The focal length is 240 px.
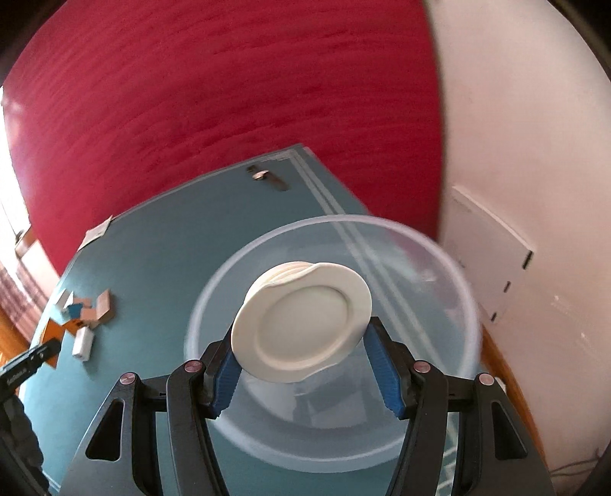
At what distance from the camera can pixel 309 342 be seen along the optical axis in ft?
0.332

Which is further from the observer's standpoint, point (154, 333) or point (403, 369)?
point (154, 333)

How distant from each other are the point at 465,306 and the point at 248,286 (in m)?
0.194

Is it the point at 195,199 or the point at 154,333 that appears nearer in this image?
the point at 154,333

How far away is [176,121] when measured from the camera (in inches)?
19.35

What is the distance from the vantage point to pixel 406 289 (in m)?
0.201

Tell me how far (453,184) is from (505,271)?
1.206 feet

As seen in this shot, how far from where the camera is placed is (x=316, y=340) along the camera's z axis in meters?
0.102

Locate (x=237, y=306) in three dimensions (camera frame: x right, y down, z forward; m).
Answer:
(-0.064, 0.044, 0.213)

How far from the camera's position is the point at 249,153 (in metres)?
0.595

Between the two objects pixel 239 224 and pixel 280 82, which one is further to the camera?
pixel 280 82

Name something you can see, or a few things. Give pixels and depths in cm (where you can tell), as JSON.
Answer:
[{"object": "clear plastic bowl", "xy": [451, 362]}, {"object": "white wall", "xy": [515, 152]}, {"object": "small white plate", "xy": [301, 323], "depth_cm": 9.7}]

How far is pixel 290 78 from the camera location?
48.3cm

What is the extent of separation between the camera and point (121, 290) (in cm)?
28.8

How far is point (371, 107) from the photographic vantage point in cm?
56.0

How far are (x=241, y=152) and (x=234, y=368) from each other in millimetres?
623

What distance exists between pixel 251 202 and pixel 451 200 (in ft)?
2.414

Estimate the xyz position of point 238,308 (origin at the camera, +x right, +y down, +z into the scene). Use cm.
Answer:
(-6.4, 4.7, 21.2)
